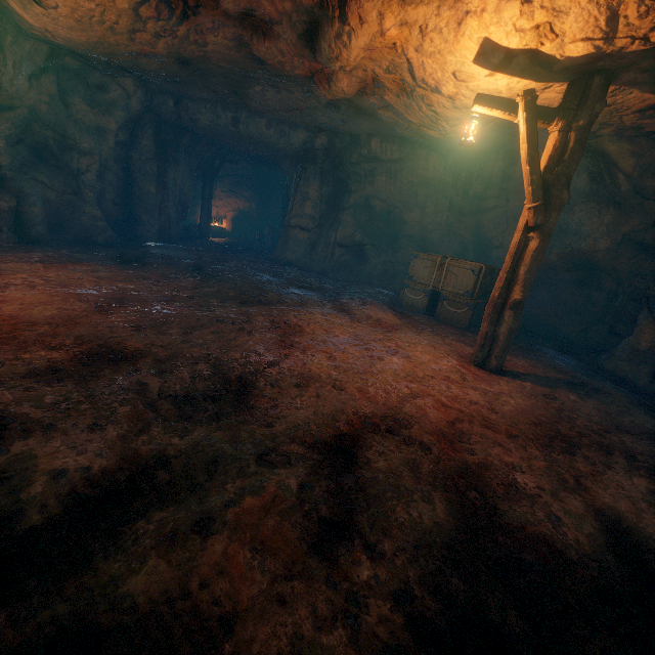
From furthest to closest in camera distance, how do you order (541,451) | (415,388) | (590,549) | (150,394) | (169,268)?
(169,268)
(415,388)
(541,451)
(150,394)
(590,549)

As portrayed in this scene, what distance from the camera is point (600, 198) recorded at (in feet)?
29.2

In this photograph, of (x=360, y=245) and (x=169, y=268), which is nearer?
(x=169, y=268)

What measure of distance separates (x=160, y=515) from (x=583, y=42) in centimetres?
668

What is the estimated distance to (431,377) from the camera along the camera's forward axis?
16.6 ft

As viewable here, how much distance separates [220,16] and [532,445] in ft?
27.9

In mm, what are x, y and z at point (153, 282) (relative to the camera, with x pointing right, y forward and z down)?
(-3755, 7047, -958)

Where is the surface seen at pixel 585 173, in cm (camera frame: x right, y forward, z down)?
(698, 884, -416)

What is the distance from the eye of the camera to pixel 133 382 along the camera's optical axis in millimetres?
3393

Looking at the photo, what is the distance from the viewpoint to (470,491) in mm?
2930

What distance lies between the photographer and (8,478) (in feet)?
6.88

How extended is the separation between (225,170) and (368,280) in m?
13.8

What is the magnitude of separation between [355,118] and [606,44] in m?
7.02

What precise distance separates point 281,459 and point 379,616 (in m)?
1.29

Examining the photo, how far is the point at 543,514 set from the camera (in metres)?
2.78

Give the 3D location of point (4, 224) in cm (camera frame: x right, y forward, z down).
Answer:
(-786, 797, -250)

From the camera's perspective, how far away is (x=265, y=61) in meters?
6.44

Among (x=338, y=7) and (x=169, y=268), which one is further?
(x=169, y=268)

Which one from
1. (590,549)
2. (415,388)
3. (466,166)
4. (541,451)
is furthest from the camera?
(466,166)

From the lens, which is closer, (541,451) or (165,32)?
(541,451)

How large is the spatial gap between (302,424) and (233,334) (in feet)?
7.36

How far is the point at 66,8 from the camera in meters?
5.77

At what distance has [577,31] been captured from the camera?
3.98 meters
